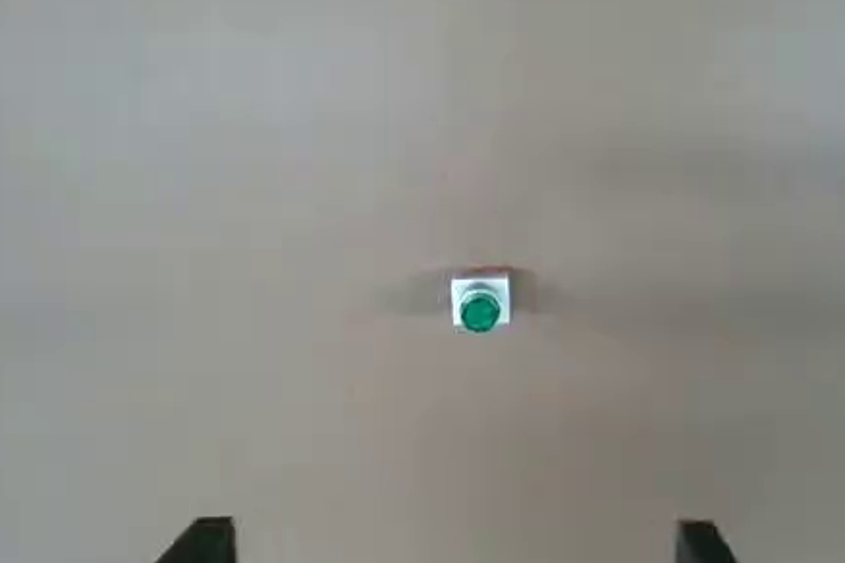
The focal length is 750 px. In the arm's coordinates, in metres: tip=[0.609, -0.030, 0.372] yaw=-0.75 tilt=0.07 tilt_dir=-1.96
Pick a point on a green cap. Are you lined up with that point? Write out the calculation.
Green cap: pixel (483, 309)
Going straight down, the gripper lands at: (484, 258)
Error right in the image ≈ 0.000 m
Error up in the image ≈ -0.022 m
Image right, in the arm's axes = (cos(yaw), sin(yaw)) = (cos(-0.75), sin(-0.75)) = (0.732, -0.682)
Image up, in the arm's axes = (-sin(yaw), cos(yaw)) = (0.682, 0.732)
Move = error right × image right + error up × image up = 0.000 × (0.732, -0.682) + (-0.022) × (0.682, 0.732) = (-0.015, -0.016) m
New position = tip + move = (0.609, -0.030) + (-0.015, -0.016) = (0.594, -0.046) m
Distance to move = √((-0.015)² + (-0.016)²) = 0.022 m
Lined up (within 0.02 m)? 0.022 ≥ 0.02, so no
